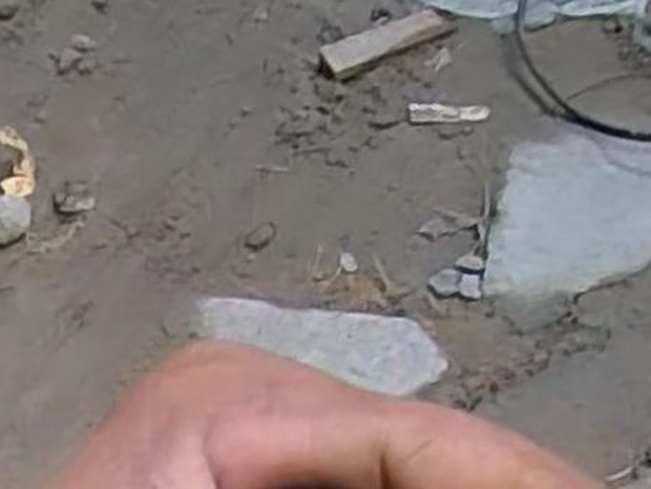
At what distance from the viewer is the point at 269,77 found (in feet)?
2.60

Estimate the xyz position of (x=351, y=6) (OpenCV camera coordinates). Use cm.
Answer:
(2.1, -19.4, 87.5)

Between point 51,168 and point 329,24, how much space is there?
10.01 inches

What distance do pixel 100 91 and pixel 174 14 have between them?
10.5cm

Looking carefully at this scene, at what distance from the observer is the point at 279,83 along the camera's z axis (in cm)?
79.2

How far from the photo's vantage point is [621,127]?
2.556ft

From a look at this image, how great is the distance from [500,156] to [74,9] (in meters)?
0.36

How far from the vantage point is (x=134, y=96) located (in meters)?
0.78

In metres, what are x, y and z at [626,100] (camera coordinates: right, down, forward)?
(0.225, -0.108, 0.805)

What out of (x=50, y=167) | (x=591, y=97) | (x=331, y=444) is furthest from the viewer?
(x=591, y=97)

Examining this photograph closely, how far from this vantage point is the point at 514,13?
84.8cm

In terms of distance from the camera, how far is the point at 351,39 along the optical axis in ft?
2.67

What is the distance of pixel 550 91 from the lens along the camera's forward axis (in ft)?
2.65

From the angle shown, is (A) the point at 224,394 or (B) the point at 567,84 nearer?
(A) the point at 224,394

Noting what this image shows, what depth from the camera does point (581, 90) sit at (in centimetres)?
80.7

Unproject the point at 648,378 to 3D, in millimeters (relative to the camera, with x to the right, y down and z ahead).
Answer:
(186, 77, 613)

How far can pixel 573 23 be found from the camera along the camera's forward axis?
855 millimetres

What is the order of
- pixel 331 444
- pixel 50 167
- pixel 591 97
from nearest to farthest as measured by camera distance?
pixel 331 444 < pixel 50 167 < pixel 591 97

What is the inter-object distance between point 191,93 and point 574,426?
0.37 m

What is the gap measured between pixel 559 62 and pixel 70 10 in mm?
384

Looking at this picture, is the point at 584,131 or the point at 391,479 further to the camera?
the point at 584,131

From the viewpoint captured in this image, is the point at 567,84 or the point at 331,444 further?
the point at 567,84

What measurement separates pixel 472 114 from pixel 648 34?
0.570ft
